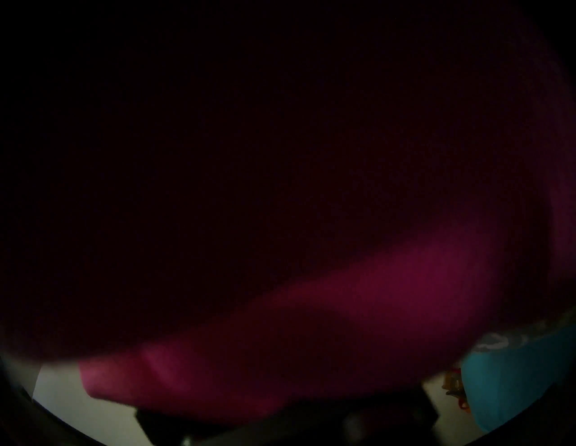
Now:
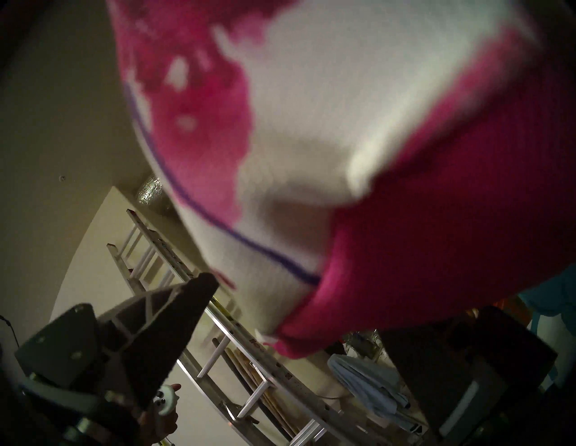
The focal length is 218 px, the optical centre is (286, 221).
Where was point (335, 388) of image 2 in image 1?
out of view
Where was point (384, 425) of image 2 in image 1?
out of view
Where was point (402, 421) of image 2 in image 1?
out of view
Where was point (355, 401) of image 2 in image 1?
out of view
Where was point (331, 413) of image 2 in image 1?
out of view
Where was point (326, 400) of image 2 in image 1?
out of view
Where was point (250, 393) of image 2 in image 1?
out of view
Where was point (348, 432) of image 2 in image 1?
out of view
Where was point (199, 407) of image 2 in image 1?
out of view
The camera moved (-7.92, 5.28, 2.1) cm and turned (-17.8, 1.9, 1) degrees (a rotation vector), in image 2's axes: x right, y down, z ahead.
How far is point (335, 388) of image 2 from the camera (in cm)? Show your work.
Same point in image 1: out of view, so can't triangulate
Depth by eye ≈ 114.8 cm
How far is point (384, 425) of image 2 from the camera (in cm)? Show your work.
Same point in image 1: out of view, so can't triangulate
Depth by eye ≈ 100.2 cm
